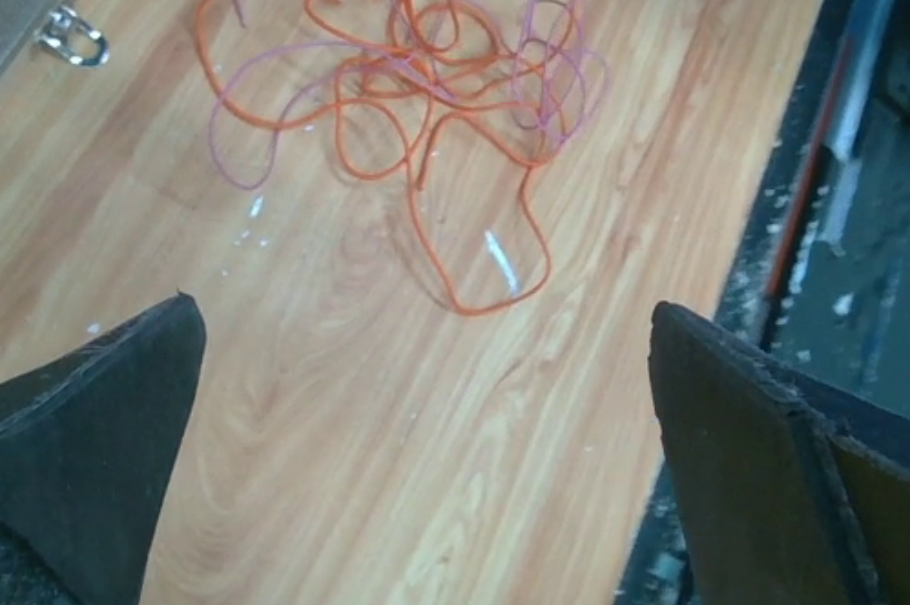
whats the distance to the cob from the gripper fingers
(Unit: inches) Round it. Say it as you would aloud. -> Cob not found
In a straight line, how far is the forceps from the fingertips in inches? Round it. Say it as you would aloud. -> Not in this picture
